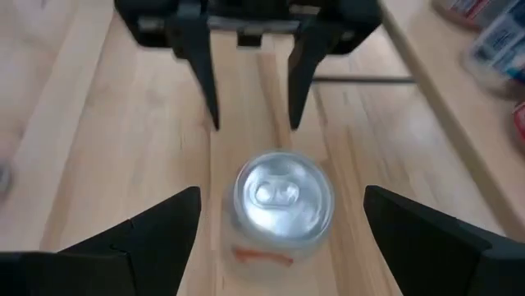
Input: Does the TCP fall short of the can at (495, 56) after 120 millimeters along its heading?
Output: no
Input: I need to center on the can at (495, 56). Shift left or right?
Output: right
